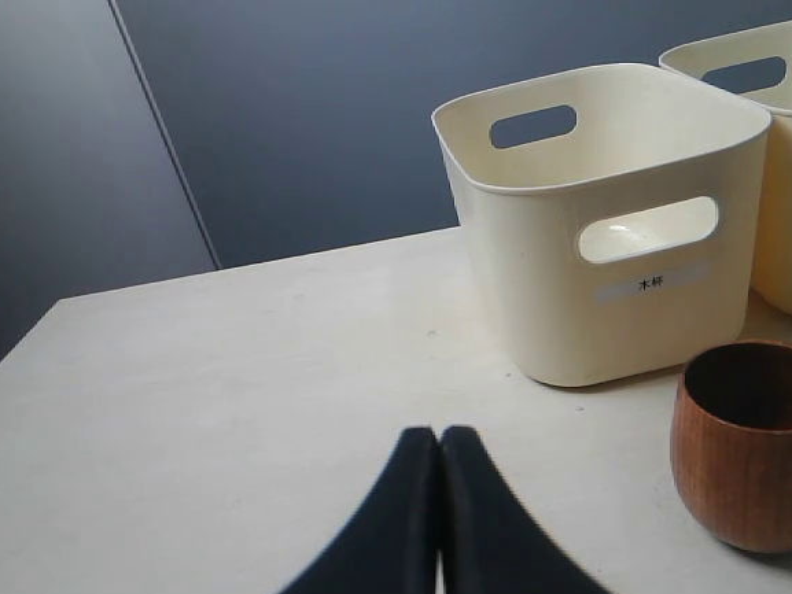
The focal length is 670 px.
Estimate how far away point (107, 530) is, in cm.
42.6
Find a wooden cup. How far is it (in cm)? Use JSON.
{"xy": [763, 432], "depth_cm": 28.3}
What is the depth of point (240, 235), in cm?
110.6
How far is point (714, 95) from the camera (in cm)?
48.7
